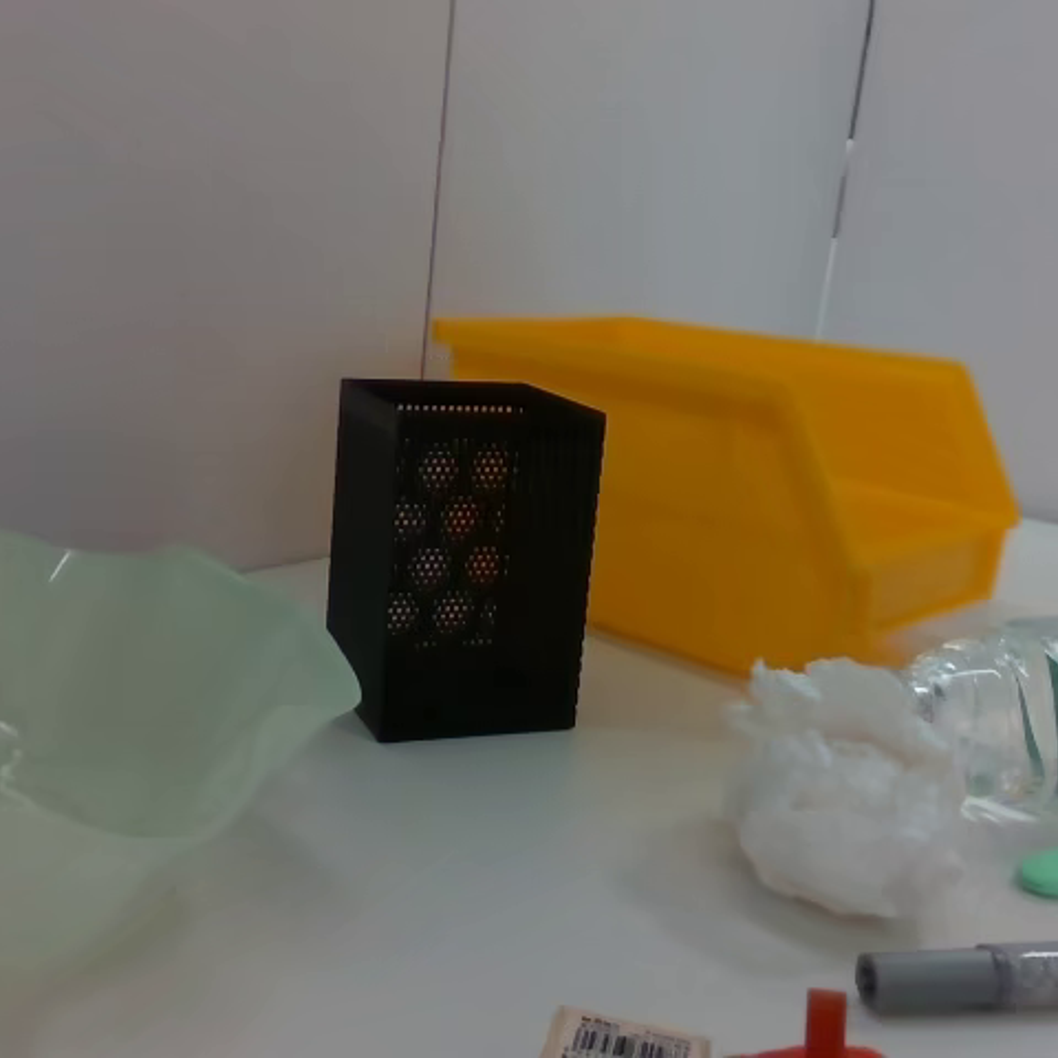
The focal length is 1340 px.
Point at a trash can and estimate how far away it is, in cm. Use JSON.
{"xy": [743, 505], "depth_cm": 48.8}
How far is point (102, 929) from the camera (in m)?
0.288
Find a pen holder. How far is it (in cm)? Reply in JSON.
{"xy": [463, 565], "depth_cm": 42.1}
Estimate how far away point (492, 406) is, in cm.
48.0
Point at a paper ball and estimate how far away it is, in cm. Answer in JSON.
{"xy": [847, 792], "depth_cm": 33.0}
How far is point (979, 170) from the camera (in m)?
0.862
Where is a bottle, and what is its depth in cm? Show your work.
Position in the image: (1052, 708)
Edge pixels: (1030, 617), (1037, 818)
Apparent span = sqrt((1037 - 1030)^2 + (818 - 617)^2) = 201 px
Real span ≈ 6.0 cm
Depth = focal length * real span / apparent span = 1340 * 6.0 / 201 = 40.0 cm
